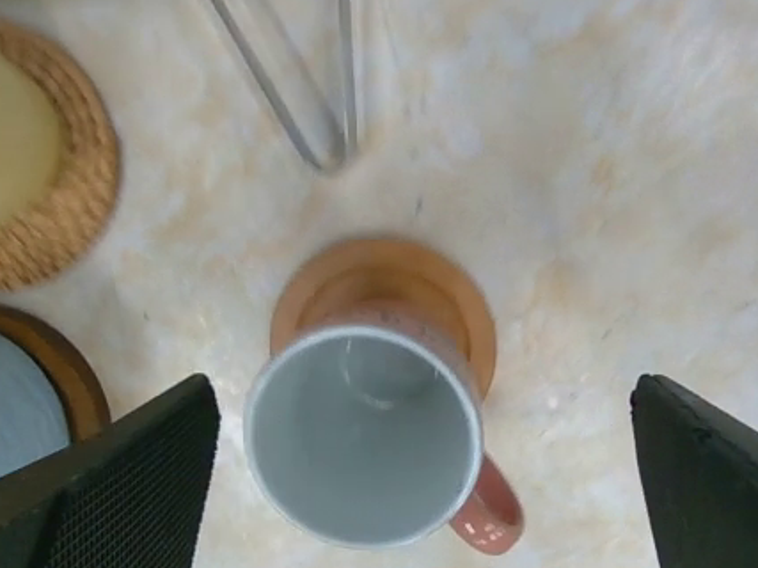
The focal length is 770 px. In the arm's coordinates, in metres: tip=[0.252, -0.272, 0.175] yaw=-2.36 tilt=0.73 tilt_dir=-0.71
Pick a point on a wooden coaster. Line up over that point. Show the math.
Wooden coaster: at (13, 323)
Spot straight below the gripper: (452, 291)
Error right in the image ≈ -0.180 m
Error up in the image ≈ -0.016 m
Image right, in the arm's axes = (cos(yaw), sin(yaw)) = (cos(-2.36), sin(-2.36)) = (-0.710, -0.704)
Image up, in the arm's axes = (-sin(yaw), cos(yaw)) = (0.704, -0.710)
Move = error right · image right + error up · image up = -0.180 · (-0.710, -0.704) + (-0.016) · (0.704, -0.710) = (0.117, 0.138) m
New position = tip + move = (0.252, -0.272) + (0.117, 0.138) = (0.369, -0.134) m
Length of the move = √(0.117² + 0.138²) = 0.181 m
Lined up to begin with (within 0.02 m)? 0.181 ≥ 0.02, so no
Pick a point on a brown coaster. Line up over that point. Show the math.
Brown coaster: at (29, 251)
Spot straight below the gripper: (452, 291)
Error right in the image ≈ -0.172 m
Error up in the image ≈ 0.014 m
Image right, in the arm's axes = (cos(yaw), sin(yaw)) = (cos(-2.36), sin(-2.36)) = (-0.710, -0.704)
Image up, in the arm's axes = (-sin(yaw), cos(yaw)) = (0.704, -0.710)
Move = error right · image right + error up · image up = -0.172 · (-0.710, -0.704) + 0.014 · (0.704, -0.710) = (0.132, 0.111) m
New position = tip + move = (0.252, -0.272) + (0.132, 0.111) = (0.384, -0.161) m
Length of the move = √(0.132² + 0.111²) = 0.172 m
Lined up to begin with (within 0.02 m)? 0.172 ≥ 0.02, so no
